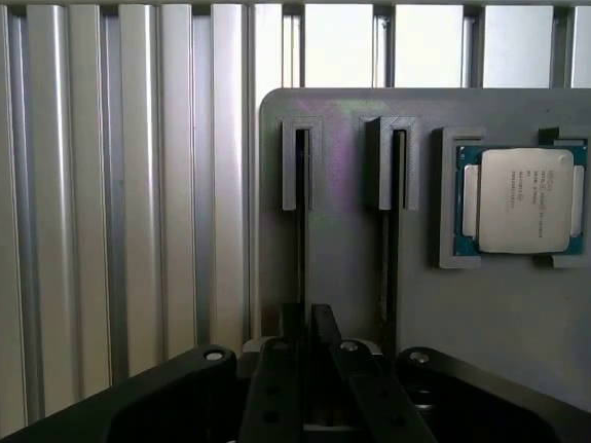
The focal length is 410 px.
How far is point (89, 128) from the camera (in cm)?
18.0
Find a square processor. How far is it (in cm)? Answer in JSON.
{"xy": [520, 195], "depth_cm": 16.0}
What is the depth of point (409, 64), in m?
0.18
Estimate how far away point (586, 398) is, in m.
0.18
